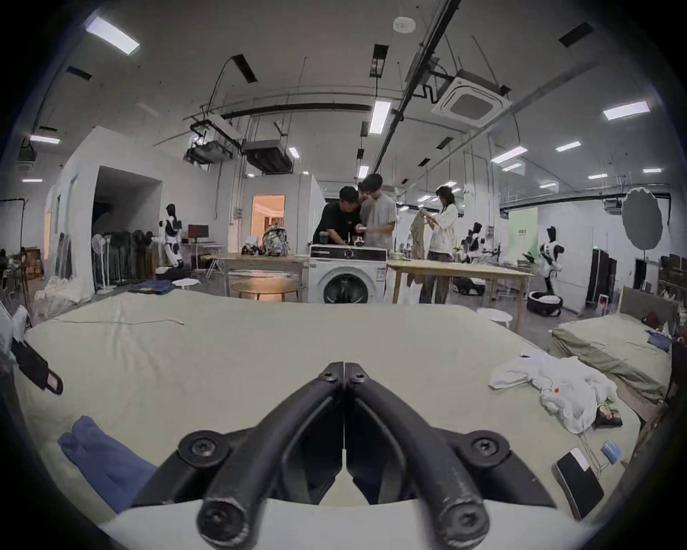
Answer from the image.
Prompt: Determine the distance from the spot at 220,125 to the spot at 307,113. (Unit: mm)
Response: 3341 millimetres

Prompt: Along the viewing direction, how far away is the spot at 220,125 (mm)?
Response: 2966 millimetres

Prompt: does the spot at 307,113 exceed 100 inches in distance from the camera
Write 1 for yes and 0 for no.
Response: 1

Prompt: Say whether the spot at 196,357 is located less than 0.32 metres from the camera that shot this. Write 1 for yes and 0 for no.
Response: 0

